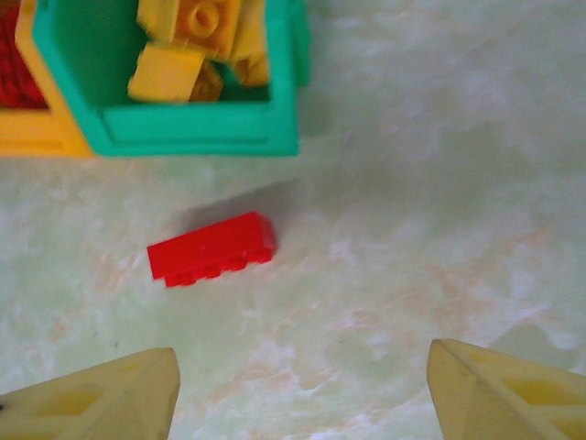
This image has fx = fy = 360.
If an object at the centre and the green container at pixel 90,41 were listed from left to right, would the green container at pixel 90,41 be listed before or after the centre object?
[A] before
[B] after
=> A
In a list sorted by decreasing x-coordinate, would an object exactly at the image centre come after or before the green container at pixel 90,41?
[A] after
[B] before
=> B
